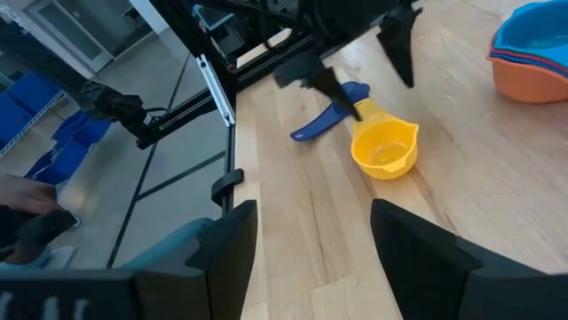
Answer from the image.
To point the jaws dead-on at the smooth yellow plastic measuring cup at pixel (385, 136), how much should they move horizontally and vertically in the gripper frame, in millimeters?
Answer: Go 99 mm to the right and 29 mm down.
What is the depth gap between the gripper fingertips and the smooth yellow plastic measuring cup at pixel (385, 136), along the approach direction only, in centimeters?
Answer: Roughly 20.9 cm.
